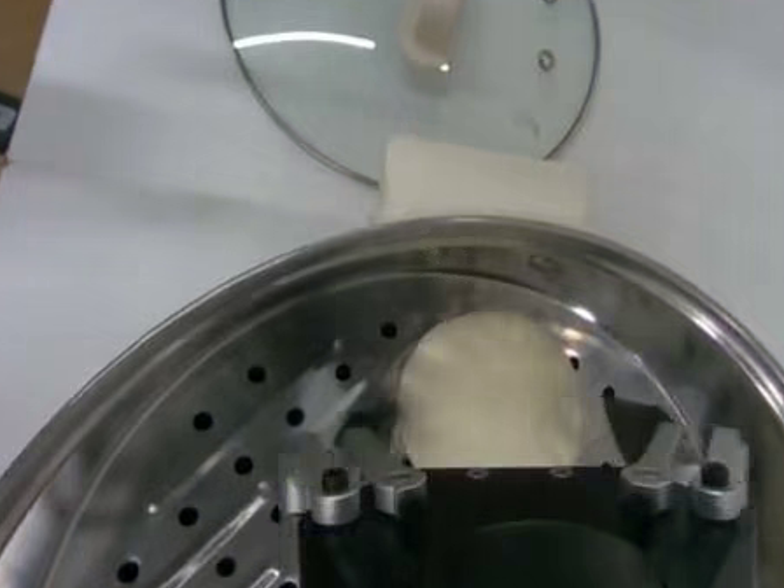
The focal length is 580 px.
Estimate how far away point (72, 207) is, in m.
0.35
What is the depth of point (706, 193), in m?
0.49
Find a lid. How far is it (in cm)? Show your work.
Location: (324, 6)
Edge pixels: (242, 66), (595, 66)
Span in pixels = 595 − 242 = 353 px
True span ≈ 26.7 cm
Depth = focal length × true span ÷ span in pixels = 580 × 26.7 ÷ 353 = 43.9 cm
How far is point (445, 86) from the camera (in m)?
0.42
